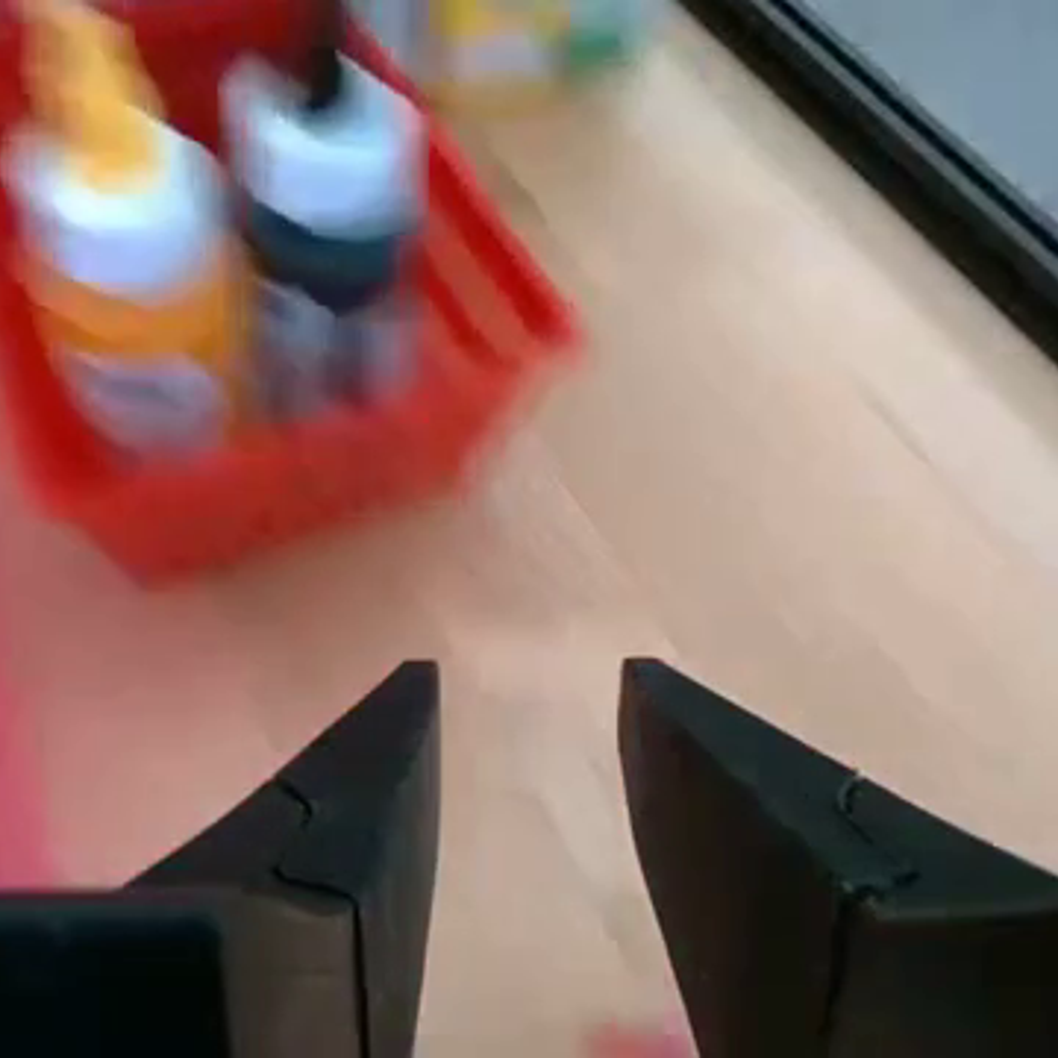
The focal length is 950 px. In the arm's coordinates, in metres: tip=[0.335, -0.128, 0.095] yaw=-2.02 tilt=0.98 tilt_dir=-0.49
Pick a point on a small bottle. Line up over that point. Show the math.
Small bottle: pixel (130, 263)
Going straight down, the gripper lands at: (459, 911)
Gap right in the image: about -0.059 m
Gap up in the image: about 0.074 m
Image right, in the arm's axes = (cos(yaw), sin(yaw)) = (cos(-2.02), sin(-2.02)) = (-0.434, -0.901)
Image up, in the arm's axes = (-sin(yaw), cos(yaw)) = (0.901, -0.434)
Move = gap right * image right + gap up * image up = -0.059 * (-0.434, -0.901) + 0.074 * (0.901, -0.434) = (0.092, 0.021) m
New position = tip + move = (0.335, -0.128) + (0.092, 0.021) = (0.427, -0.107) m
Length of the move = sqrt(0.092^2 + 0.021^2) = 0.094 m
Already lined up (within 0.02 m)? 0.094 >= 0.02, so no
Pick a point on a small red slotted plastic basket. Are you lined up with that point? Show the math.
Small red slotted plastic basket: pixel (177, 515)
Going straight down, the gripper lands at: (459, 911)
Gap right in the image: about -0.058 m
Gap up in the image: about 0.060 m
Image right, in the arm's axes = (cos(yaw), sin(yaw)) = (cos(-2.02), sin(-2.02)) = (-0.434, -0.901)
Image up, in the arm's axes = (-sin(yaw), cos(yaw)) = (0.901, -0.434)
Move = gap right * image right + gap up * image up = -0.058 * (-0.434, -0.901) + 0.060 * (0.901, -0.434) = (0.079, 0.026) m
New position = tip + move = (0.335, -0.128) + (0.079, 0.026) = (0.414, -0.102) m
Length of the move = sqrt(0.079^2 + 0.026^2) = 0.083 m
Lined up (within 0.02 m)? 0.083 >= 0.02, so no
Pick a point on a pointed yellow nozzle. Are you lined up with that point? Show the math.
Pointed yellow nozzle: pixel (92, 92)
Going straight down, the gripper lands at: (459, 911)
Gap right in the image: about -0.062 m
Gap up in the image: about 0.085 m
Image right, in the arm's axes = (cos(yaw), sin(yaw)) = (cos(-2.02), sin(-2.02)) = (-0.434, -0.901)
Image up, in the arm's axes = (-sin(yaw), cos(yaw)) = (0.901, -0.434)
Move = gap right * image right + gap up * image up = -0.062 * (-0.434, -0.901) + 0.085 * (0.901, -0.434) = (0.103, 0.019) m
New position = tip + move = (0.335, -0.128) + (0.103, 0.019) = (0.438, -0.109) m
Length of the move = sqrt(0.103^2 + 0.019^2) = 0.105 m
Lined up (within 0.02 m)? 0.105 >= 0.02, so no
